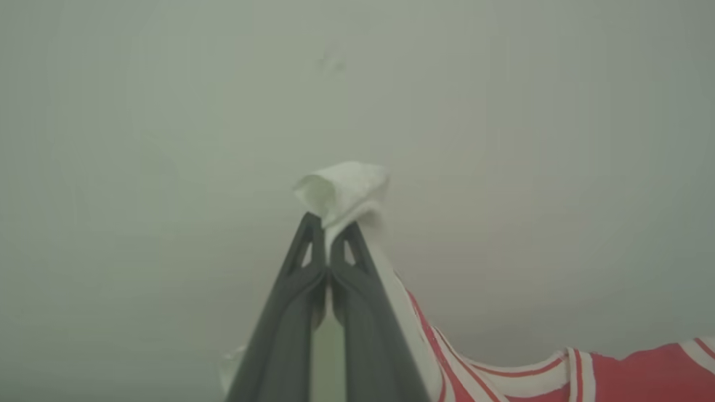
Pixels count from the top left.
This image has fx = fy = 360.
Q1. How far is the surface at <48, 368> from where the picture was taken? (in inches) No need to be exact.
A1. ~12 inches.

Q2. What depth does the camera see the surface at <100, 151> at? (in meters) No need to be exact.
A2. ~0.25 meters.

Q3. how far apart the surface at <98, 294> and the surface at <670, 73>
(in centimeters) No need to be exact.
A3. ~50 centimeters.

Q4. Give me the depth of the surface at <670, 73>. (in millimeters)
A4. ~280 millimeters.

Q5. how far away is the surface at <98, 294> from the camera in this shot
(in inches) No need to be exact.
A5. ~11 inches.

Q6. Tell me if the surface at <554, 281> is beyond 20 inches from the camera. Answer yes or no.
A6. No.

